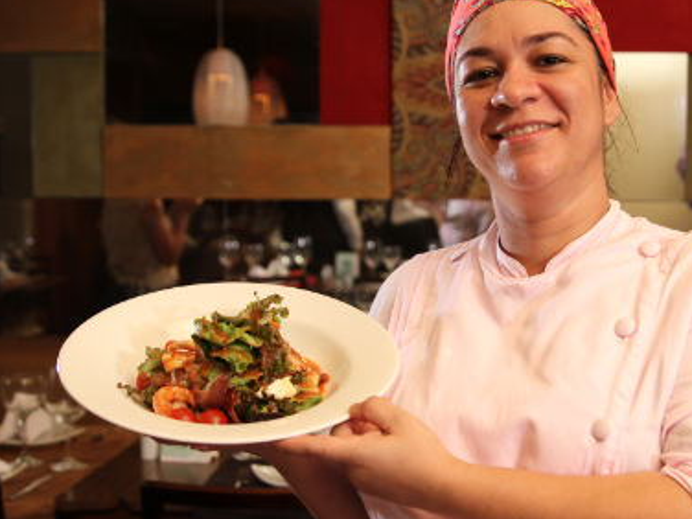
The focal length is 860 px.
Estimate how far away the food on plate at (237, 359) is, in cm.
106.1
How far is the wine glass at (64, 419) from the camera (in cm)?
267.8
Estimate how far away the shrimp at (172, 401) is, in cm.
102.1
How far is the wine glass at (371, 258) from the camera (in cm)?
367.2
